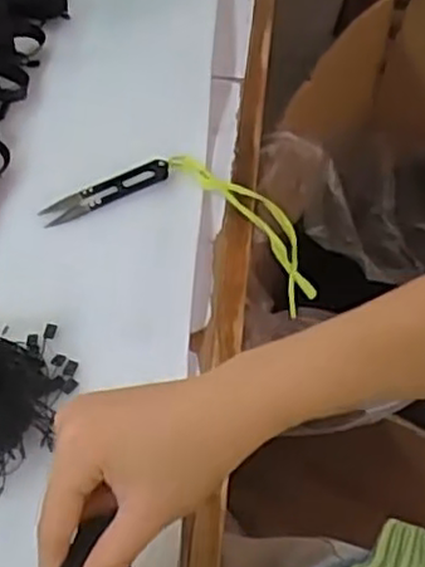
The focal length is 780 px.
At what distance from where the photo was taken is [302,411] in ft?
1.241

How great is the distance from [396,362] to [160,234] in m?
0.233

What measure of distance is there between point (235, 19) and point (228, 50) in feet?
0.167

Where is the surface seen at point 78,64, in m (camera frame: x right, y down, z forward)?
(-0.115, -0.189, 0.661)

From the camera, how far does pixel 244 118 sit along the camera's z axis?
66.1 cm

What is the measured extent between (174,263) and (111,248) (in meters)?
0.047

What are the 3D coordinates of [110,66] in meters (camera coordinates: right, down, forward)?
(-0.089, -0.188, 0.666)

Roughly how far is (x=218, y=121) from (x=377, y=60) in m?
0.564

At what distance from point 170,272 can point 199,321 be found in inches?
2.00

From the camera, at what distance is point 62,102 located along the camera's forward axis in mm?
630

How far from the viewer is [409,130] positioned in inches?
51.85

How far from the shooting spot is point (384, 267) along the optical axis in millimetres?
1058

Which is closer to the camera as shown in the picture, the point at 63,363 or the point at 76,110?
the point at 63,363

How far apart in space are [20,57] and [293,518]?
1.707ft

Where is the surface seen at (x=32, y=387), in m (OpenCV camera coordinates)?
(-0.113, 0.066, 0.478)

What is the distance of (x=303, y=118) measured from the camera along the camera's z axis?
3.890ft

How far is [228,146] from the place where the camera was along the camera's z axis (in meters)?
0.649

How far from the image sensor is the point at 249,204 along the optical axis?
591 mm

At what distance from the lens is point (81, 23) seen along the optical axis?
69.0 centimetres
